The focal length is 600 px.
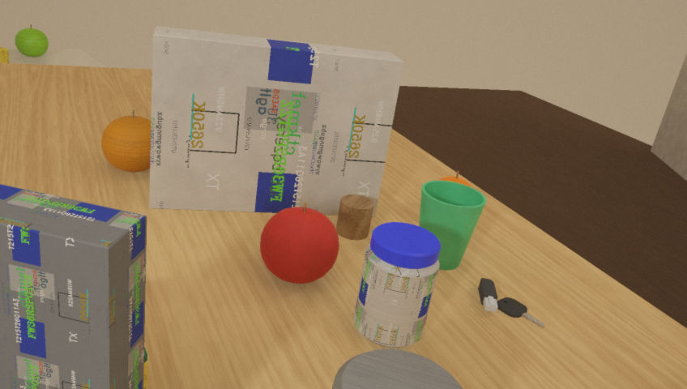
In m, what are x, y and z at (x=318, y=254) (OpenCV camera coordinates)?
(-0.023, 0.056, 0.567)

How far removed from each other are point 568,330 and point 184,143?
0.455 meters

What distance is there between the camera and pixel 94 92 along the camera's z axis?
1.082 meters

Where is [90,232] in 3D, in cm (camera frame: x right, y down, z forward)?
(-11.3, 1.7, 26.8)

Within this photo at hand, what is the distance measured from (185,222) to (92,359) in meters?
0.408

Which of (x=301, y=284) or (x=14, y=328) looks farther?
(x=301, y=284)

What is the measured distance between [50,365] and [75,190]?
473 millimetres

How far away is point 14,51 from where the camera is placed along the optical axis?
5.127 ft

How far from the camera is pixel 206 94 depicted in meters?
0.661

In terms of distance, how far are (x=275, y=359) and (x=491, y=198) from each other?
0.503 meters

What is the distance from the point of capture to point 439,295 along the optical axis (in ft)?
2.039

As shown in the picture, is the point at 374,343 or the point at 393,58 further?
the point at 393,58

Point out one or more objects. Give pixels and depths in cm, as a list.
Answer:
- plug (488,294): 61.1 cm
- cylinder (354,216): 69.4 cm
- cup (450,217): 63.6 cm
- key (516,309): 61.1 cm

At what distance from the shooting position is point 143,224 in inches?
11.39

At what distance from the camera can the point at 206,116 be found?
0.671 meters

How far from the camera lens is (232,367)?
1.560ft

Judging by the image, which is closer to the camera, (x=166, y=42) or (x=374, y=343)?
(x=374, y=343)

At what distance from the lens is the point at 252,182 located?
0.717 metres
